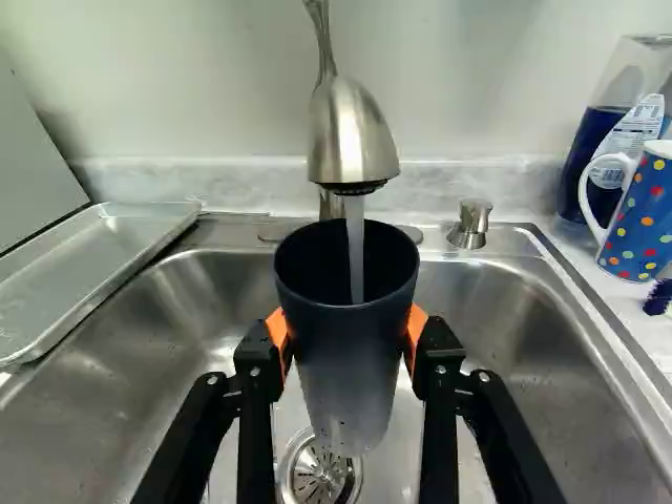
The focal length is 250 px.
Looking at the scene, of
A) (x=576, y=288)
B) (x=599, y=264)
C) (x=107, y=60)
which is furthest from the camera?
(x=107, y=60)

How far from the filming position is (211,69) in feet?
1.225

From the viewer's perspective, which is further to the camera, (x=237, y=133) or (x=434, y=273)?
(x=237, y=133)

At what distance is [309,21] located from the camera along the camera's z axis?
0.329 m

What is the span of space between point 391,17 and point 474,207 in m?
0.270

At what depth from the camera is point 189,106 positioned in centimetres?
40.8

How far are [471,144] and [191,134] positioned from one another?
476mm

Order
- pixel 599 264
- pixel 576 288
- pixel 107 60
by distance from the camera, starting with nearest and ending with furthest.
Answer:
pixel 576 288, pixel 599 264, pixel 107 60

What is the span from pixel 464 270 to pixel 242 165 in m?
0.404

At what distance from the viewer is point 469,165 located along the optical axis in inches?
15.72

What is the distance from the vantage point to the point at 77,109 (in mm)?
426

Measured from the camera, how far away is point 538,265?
1.100 ft

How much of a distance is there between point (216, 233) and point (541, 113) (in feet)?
1.780

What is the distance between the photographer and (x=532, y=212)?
42.9 cm

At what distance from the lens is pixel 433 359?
124 mm

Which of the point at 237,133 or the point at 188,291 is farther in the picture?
the point at 237,133

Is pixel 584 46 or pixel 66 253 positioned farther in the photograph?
pixel 66 253

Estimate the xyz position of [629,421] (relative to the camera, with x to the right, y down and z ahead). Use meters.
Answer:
(0.231, 0.128, 0.195)

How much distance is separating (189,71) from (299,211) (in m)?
0.267

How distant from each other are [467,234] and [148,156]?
57.9cm

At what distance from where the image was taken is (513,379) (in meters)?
0.357

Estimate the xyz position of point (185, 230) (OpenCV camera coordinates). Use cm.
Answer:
(-27.0, -5.6, 41.9)

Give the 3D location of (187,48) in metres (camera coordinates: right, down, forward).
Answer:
(-0.234, -0.317, 0.359)
